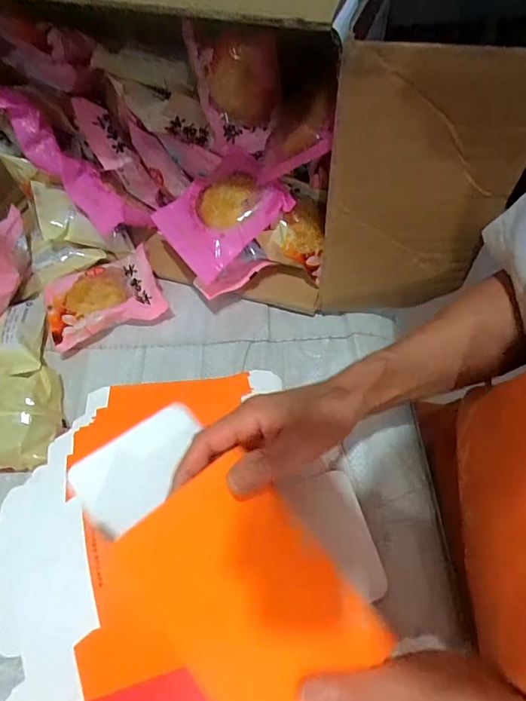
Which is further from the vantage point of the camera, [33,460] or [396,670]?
[33,460]

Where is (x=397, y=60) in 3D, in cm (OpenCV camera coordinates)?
(8.0, -17.2, 27.9)

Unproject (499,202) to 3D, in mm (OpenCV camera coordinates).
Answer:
(179, -113, 357)

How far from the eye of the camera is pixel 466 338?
0.360 meters

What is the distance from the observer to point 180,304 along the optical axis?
0.524 metres

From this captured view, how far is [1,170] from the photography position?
532mm

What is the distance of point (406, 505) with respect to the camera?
1.282 feet

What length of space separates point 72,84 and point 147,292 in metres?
0.245

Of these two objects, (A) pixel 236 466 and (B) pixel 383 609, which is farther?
(B) pixel 383 609

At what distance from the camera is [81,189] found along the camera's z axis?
0.508 m

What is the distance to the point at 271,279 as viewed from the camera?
0.512 metres

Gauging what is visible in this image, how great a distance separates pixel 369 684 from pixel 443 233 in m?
0.321

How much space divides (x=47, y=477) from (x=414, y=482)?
31.1cm

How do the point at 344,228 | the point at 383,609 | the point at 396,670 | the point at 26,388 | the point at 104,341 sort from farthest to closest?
the point at 104,341
the point at 26,388
the point at 344,228
the point at 383,609
the point at 396,670

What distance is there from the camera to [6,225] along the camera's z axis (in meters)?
0.506

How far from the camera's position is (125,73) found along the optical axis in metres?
0.483

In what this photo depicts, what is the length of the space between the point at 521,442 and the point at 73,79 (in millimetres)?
554

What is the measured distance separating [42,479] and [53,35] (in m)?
0.432

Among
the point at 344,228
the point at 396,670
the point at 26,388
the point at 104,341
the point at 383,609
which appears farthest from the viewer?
the point at 104,341

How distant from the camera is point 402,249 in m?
0.409

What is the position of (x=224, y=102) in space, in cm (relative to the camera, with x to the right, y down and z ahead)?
(-3.7, -24.1, 45.7)

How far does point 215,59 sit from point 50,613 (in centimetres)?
47.8

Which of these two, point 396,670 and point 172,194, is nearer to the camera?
point 396,670
